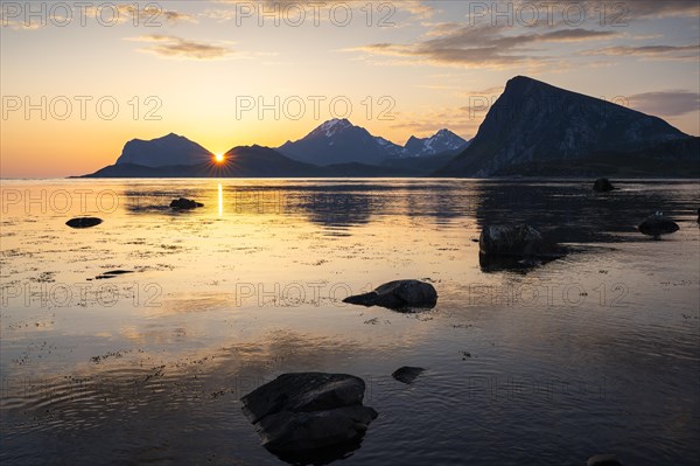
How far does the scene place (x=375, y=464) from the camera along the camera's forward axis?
13.4 metres

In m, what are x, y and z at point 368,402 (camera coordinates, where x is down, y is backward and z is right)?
(5.30, -16.69, 0.57)

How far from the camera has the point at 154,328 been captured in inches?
977

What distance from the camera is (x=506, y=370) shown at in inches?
754

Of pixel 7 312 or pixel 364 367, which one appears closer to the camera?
pixel 364 367

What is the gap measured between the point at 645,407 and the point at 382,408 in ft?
26.2

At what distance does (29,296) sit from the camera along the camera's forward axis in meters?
30.8

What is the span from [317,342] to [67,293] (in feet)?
58.0

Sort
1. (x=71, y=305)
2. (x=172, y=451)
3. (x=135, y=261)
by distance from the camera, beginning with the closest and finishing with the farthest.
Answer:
(x=172, y=451), (x=71, y=305), (x=135, y=261)

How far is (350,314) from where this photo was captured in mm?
27094

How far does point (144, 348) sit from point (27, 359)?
421 centimetres

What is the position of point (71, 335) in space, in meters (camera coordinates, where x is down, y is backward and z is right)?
(4.55, -23.64, -12.34)

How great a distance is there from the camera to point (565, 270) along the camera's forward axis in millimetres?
38375

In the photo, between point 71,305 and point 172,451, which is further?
point 71,305

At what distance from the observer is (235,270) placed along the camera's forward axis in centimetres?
3972

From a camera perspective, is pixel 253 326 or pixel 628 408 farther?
pixel 253 326

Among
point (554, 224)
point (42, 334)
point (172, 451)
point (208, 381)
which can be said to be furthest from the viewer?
point (554, 224)

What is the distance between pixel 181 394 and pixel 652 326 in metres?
20.6

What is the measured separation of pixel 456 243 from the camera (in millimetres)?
53719

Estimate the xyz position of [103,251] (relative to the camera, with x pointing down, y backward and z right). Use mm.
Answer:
(1717, -49031, -22697)

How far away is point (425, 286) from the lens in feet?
98.4

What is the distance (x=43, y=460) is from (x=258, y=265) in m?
28.3

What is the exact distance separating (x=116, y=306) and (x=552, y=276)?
2753cm
